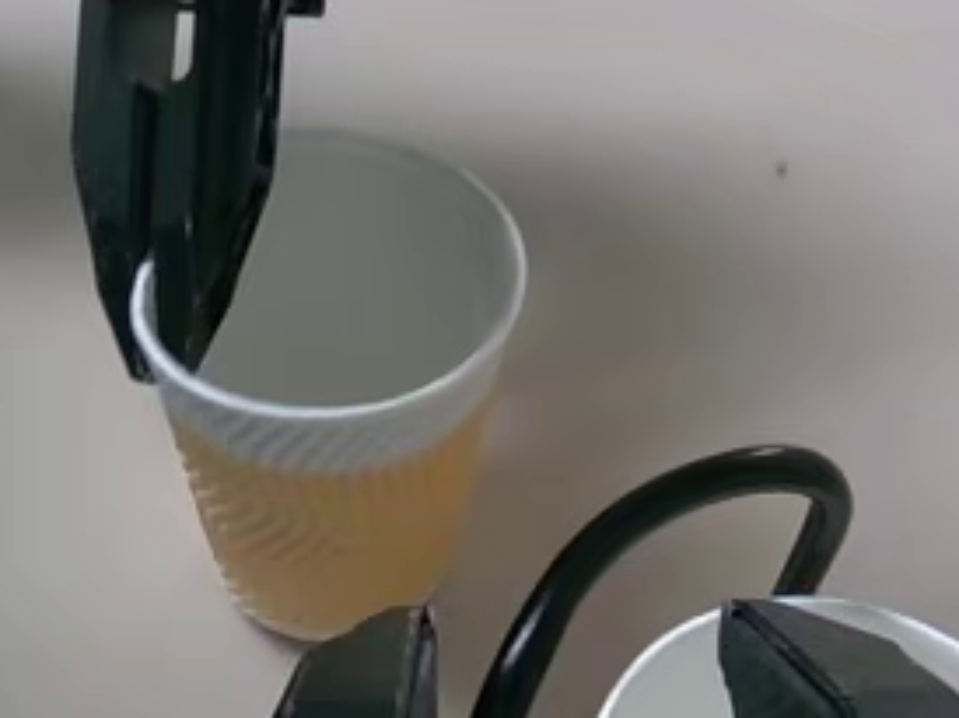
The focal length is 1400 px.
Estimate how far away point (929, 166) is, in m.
0.377
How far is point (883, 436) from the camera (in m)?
0.329
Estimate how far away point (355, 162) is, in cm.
25.5
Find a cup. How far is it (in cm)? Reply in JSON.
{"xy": [400, 260], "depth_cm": 26.5}
